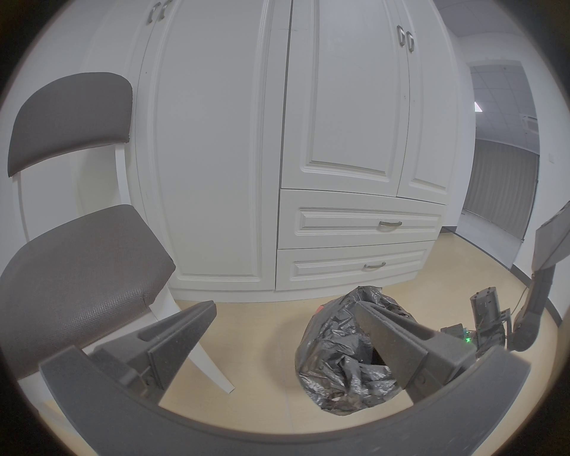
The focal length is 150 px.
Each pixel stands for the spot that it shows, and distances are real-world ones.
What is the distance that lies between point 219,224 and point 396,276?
2.634 feet

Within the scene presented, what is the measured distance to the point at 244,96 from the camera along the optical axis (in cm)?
28.3

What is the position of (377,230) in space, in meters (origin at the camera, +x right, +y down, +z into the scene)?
(0.326, 0.007, 0.493)

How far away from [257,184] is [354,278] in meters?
0.516

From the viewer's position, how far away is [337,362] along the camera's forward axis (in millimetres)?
174

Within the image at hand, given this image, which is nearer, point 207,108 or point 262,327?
point 207,108

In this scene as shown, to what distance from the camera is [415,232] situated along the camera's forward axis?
0.530 m

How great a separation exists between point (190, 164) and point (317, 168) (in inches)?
12.82

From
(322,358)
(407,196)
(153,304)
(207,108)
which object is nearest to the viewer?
(153,304)

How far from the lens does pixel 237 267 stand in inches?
18.78

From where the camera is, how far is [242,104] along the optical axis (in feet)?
0.956

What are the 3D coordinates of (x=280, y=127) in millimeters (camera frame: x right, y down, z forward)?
(-11, -240, 327)

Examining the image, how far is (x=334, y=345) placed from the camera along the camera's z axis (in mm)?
204

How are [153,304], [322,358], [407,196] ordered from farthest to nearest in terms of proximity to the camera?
[407,196]
[322,358]
[153,304]

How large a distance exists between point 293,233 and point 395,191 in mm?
374

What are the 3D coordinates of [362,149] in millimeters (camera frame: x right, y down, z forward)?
(215, -219, 372)

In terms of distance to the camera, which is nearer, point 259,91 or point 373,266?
point 259,91

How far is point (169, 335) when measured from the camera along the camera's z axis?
0.159 ft

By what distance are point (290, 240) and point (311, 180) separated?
0.600 ft

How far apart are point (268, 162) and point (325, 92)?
23.5 cm

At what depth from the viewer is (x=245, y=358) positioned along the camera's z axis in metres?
0.369

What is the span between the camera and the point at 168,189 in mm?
345

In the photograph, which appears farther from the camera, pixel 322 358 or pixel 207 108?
pixel 207 108
